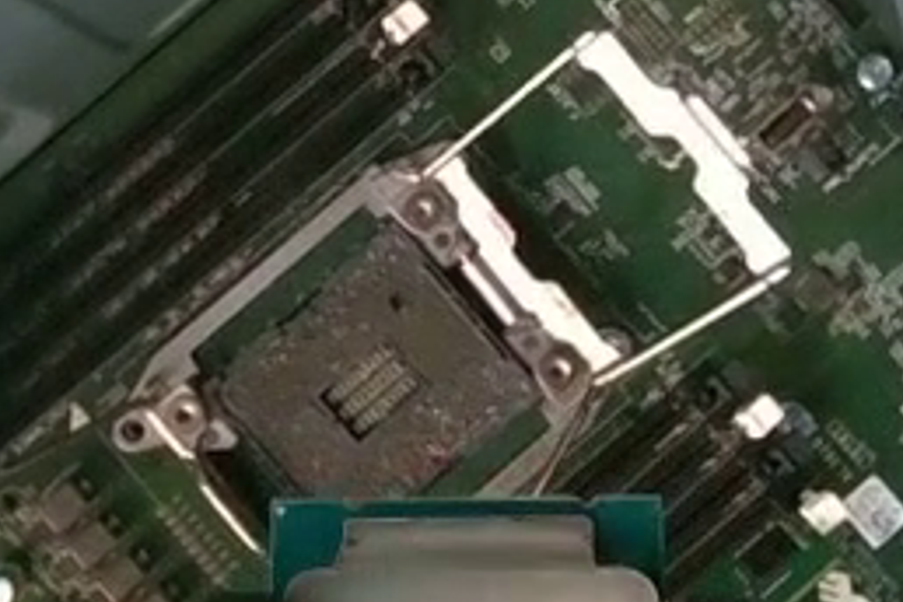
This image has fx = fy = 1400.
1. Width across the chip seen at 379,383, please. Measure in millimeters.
56 millimeters, roughly.
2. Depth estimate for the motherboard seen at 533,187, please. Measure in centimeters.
It's about 31.8 centimeters away.
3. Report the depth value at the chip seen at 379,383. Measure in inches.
The depth is 12.3 inches.
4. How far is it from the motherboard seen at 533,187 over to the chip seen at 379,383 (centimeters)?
Straight line: 5.6 centimeters.
